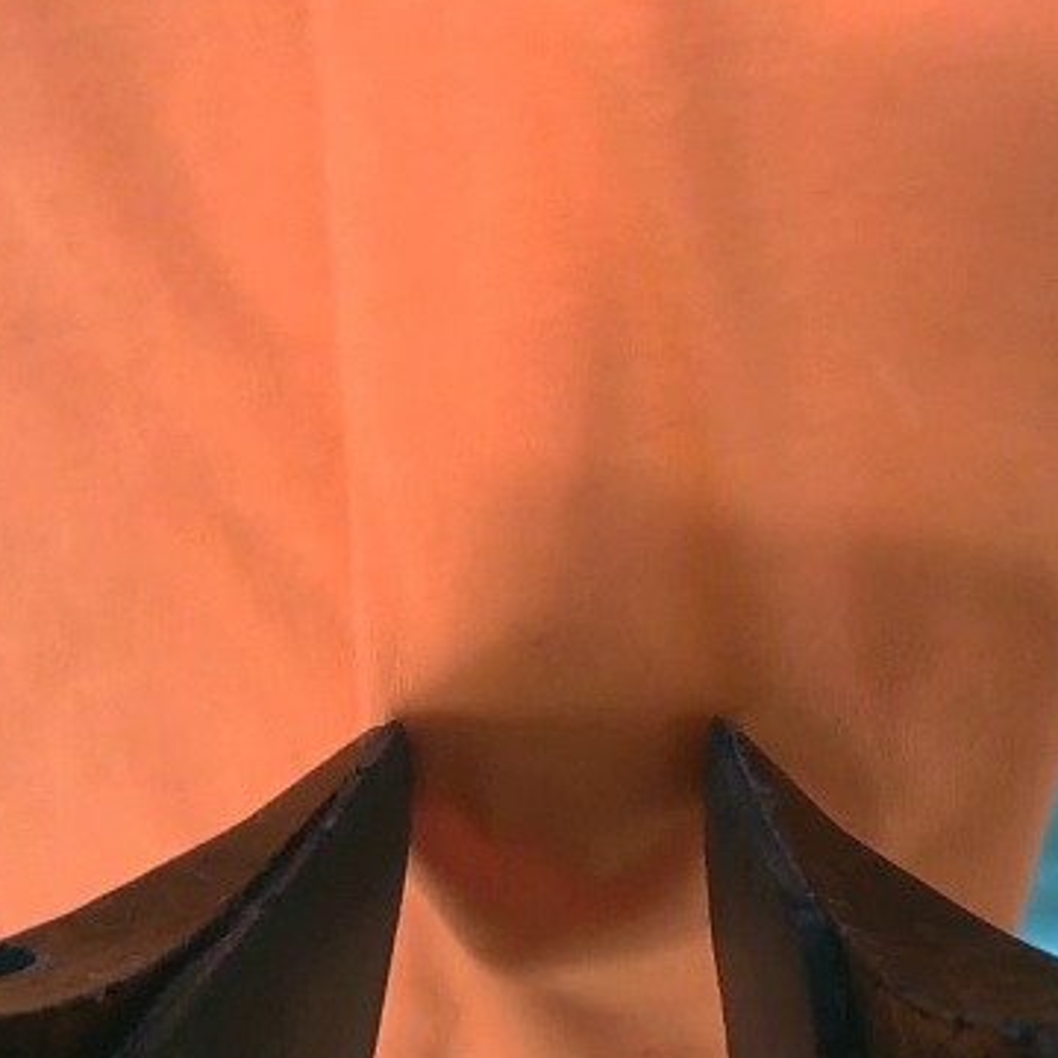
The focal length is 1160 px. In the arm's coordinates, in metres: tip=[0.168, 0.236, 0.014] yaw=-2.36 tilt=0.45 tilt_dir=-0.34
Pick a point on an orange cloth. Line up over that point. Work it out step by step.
Orange cloth: at (207, 342)
Spot straight below the gripper: (552, 756)
Gap right in the picture ≈ -0.043 m
Gap up in the picture ≈ 0.051 m
Picture right, in the arm's axes = (cos(yaw), sin(yaw)) = (cos(-2.36), sin(-2.36)) = (-0.710, -0.704)
Picture up, in the arm's axes = (-sin(yaw), cos(yaw)) = (0.704, -0.710)
Move = gap right × picture right + gap up × picture up = -0.043 × (-0.710, -0.704) + 0.051 × (0.704, -0.710) = (0.066, -0.006) m
Target = tip + move = (0.168, 0.236) + (0.066, -0.006) = (0.234, 0.230) m
Distance to move = √(0.066² + (-0.006)²) = 0.066 m
Lined up before moving (within 0.02 m)? 0.066 ≥ 0.02, so no
